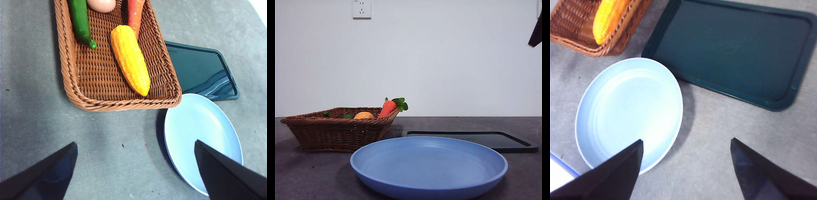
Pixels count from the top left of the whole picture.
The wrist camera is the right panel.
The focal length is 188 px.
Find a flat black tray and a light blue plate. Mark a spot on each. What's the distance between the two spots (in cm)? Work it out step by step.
Flat black tray: at (733, 50), depth ≈ 30.7 cm
Light blue plate: at (629, 110), depth ≈ 33.2 cm
Gap in the image plane ≈ 20.3 cm
Depth gap = 33.2 - 30.7 = 2.5 cm
Total distance = √(gap in the image plane² + depth gap²) = √(20.3² + 2.5²) = 20.5 cm
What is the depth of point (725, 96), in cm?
28.9
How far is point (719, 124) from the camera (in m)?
0.279
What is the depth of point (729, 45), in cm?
31.3
